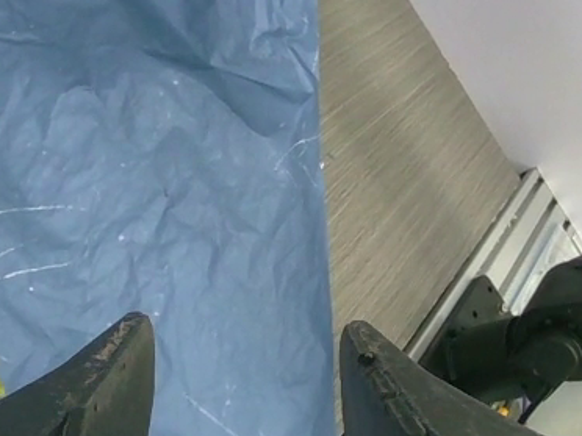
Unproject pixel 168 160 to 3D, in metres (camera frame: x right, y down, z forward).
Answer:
(-0.076, -0.035, 0.414)

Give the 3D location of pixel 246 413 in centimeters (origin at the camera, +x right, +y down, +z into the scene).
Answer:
(-2.8, 12.0, 41.0)

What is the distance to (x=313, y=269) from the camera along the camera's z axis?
0.457 metres

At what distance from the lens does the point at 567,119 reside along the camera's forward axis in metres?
0.737

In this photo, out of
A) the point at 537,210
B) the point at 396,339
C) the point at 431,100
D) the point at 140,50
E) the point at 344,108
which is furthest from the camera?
the point at 537,210

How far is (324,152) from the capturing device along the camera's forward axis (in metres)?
0.554

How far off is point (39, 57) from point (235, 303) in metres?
0.188

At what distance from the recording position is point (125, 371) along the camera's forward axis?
112 millimetres

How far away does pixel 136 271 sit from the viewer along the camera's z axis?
1.282 feet

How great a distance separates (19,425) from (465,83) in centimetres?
73.1

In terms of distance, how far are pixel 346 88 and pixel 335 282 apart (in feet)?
0.612

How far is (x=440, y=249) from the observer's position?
612 millimetres

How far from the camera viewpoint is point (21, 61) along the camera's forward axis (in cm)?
38.5

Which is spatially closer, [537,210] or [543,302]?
[543,302]

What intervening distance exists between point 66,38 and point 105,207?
0.349ft

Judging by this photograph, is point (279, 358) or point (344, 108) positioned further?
point (344, 108)

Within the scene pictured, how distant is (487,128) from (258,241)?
15.93 inches

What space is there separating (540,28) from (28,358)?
59.1 centimetres

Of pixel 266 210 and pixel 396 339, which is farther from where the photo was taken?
pixel 396 339

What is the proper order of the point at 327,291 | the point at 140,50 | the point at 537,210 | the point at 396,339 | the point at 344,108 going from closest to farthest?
the point at 140,50 → the point at 327,291 → the point at 396,339 → the point at 344,108 → the point at 537,210

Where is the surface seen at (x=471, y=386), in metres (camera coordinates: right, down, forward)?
(0.139, 0.131, 0.525)

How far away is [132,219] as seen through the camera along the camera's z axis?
396 mm

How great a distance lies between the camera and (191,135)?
0.423m
